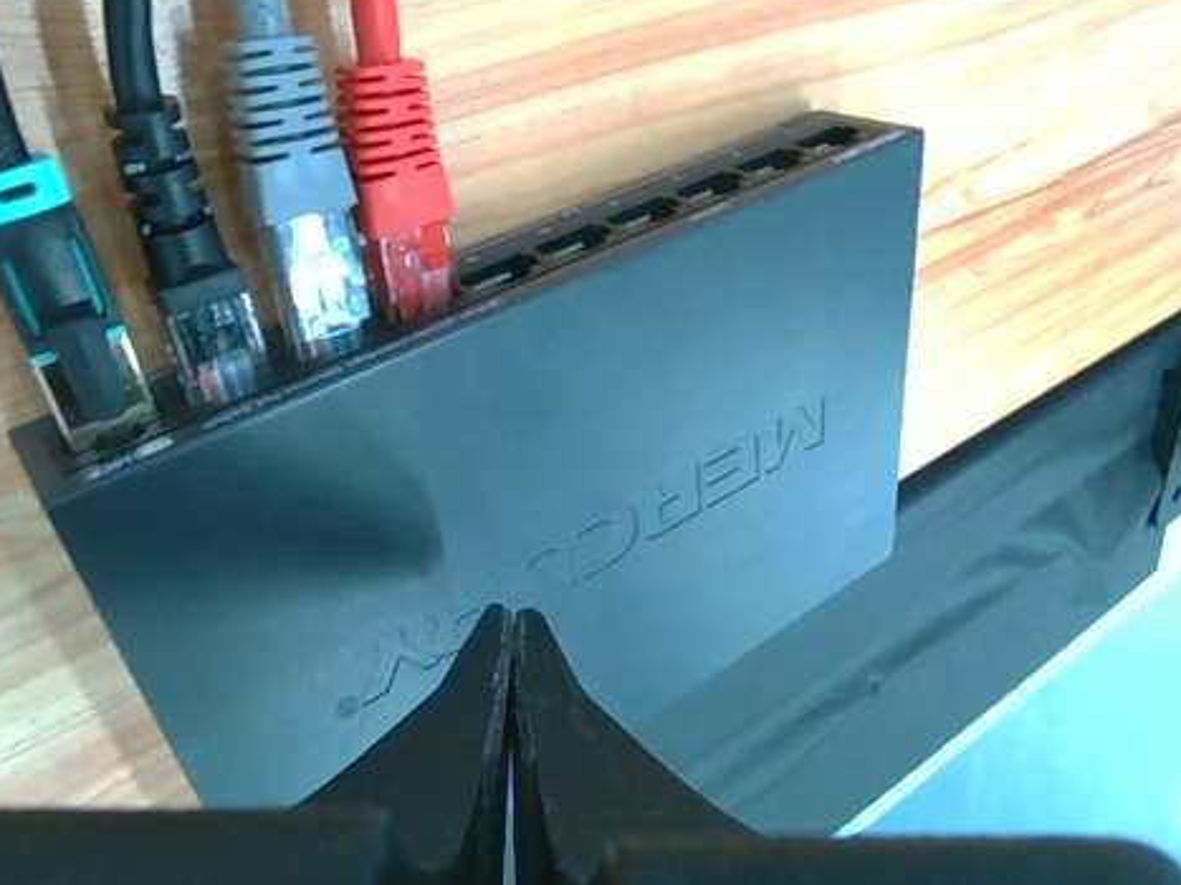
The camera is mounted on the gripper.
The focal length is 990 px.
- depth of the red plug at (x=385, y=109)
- 12.8cm.
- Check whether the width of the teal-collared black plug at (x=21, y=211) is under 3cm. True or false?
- True
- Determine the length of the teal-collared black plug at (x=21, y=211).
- My estimate is 3.4cm.
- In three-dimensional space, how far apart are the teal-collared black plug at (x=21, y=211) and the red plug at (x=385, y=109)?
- Just about 4.6cm.
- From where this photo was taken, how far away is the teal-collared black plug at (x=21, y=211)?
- It's 10.9cm away.
